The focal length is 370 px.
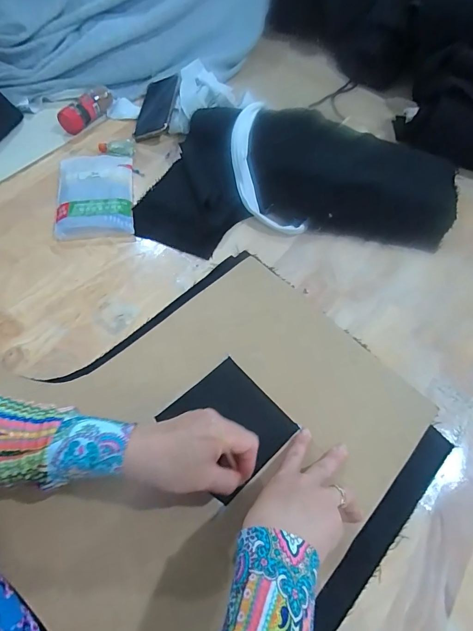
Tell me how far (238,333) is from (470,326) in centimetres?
31.2

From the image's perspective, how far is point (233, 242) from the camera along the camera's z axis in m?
0.547

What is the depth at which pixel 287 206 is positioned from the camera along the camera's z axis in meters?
0.559

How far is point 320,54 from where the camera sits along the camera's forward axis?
33.11 inches

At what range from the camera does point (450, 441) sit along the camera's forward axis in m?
0.413

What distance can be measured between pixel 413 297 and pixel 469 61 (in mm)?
396

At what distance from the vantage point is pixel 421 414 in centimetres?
40.9

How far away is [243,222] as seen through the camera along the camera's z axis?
1.846ft

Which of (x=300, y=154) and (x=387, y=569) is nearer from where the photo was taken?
(x=387, y=569)

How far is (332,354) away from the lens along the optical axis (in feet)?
1.507

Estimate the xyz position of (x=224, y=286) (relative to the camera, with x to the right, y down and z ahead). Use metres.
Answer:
(-0.016, -0.039, 0.497)

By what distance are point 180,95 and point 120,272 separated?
1.166ft

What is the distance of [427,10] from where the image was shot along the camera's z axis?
26.39 inches

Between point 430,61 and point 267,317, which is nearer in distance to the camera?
point 267,317

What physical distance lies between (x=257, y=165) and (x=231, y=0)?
0.461 metres

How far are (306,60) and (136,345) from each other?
765 millimetres

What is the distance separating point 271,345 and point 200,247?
7.20 inches

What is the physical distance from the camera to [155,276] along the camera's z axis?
0.515 m

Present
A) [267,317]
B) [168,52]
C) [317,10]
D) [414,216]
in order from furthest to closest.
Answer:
1. [317,10]
2. [168,52]
3. [414,216]
4. [267,317]

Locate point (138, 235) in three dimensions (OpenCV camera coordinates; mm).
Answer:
(-145, -119, 547)

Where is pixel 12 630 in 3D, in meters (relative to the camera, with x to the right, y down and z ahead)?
(-0.176, 0.248, 0.291)

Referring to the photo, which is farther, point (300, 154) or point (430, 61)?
point (430, 61)

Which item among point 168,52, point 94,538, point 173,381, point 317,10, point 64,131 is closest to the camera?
point 94,538
